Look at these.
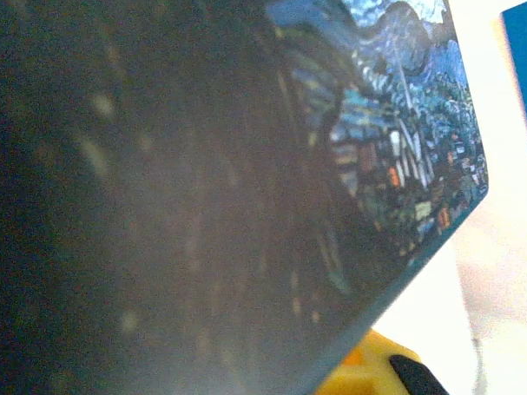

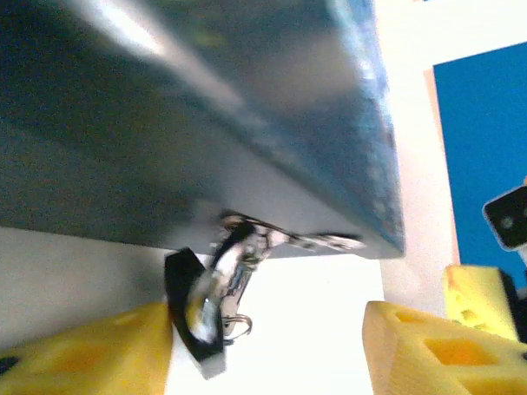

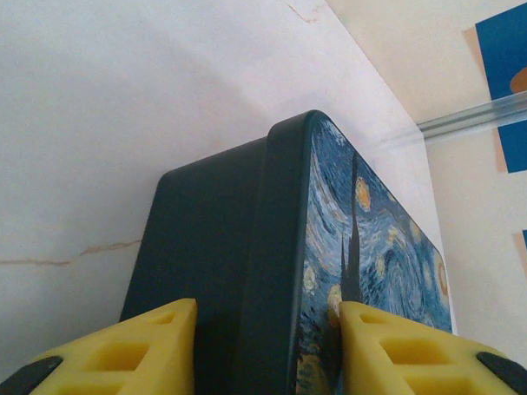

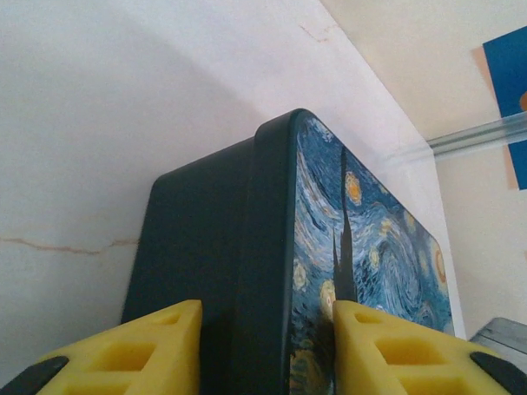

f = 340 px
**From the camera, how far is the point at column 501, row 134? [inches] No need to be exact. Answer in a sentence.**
Relative to the camera, the point at column 501, row 134 sits at a depth of 27 inches.

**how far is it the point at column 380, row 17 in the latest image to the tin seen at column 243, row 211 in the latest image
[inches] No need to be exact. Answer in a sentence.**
The real-world distance between the point at column 380, row 17 in the latest image and the tin seen at column 243, row 211 in the latest image is approximately 17 inches.

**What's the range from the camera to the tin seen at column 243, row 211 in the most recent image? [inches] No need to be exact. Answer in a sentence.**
The tin seen at column 243, row 211 in the most recent image appears at a camera distance of 4 inches.

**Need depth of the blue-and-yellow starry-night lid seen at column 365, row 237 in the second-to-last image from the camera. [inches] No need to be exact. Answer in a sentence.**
From the lens, the blue-and-yellow starry-night lid seen at column 365, row 237 in the second-to-last image is about 5 inches away.

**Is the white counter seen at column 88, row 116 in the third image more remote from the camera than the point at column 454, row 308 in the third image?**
no

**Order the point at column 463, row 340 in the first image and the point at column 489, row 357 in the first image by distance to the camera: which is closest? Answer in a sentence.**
Of the point at column 463, row 340 in the first image and the point at column 489, row 357 in the first image, the lower depth value goes to the point at column 463, row 340 in the first image.

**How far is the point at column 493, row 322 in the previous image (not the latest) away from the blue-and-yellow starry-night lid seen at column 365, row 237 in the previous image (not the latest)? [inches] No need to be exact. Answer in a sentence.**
The distance separating the point at column 493, row 322 in the previous image (not the latest) and the blue-and-yellow starry-night lid seen at column 365, row 237 in the previous image (not the latest) is roughly 26 inches.

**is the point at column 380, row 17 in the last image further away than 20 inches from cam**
no

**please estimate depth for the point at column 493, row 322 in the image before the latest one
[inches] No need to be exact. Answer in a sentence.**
The picture puts the point at column 493, row 322 in the image before the latest one at a depth of 24 inches.

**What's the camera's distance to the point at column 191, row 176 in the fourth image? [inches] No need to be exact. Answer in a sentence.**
The point at column 191, row 176 in the fourth image has a depth from the camera of 5 inches.

